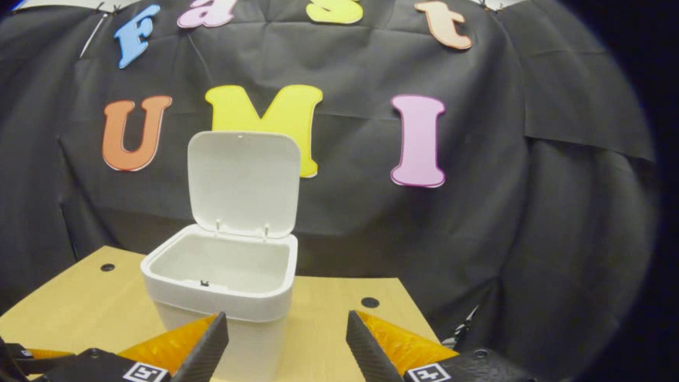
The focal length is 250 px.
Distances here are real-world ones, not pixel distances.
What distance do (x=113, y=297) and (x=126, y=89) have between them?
0.77 meters

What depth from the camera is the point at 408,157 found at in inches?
26.91

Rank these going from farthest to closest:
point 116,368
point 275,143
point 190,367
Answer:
point 275,143, point 190,367, point 116,368

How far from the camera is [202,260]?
0.37 m

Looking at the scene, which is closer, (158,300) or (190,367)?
(190,367)

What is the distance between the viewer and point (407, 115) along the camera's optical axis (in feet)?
2.18

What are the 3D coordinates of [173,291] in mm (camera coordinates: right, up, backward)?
(-167, -115, -200)

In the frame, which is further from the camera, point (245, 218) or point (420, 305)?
point (420, 305)

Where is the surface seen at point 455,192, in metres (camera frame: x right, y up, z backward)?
(0.359, 0.007, -0.723)

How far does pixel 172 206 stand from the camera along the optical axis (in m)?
0.65

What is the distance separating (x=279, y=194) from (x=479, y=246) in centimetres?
73.1

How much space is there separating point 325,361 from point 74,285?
2.447 feet

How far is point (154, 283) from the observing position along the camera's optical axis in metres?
0.20

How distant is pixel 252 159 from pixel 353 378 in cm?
46.8

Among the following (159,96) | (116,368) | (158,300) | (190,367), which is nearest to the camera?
(116,368)

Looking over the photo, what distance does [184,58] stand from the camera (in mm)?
595

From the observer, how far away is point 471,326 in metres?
0.85

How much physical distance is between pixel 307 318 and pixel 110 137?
908mm

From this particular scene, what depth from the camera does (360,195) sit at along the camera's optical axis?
69.7cm

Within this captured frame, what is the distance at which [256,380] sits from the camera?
280mm

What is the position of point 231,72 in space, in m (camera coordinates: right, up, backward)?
(-0.285, 0.410, -0.621)

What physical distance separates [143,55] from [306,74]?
60.4 cm
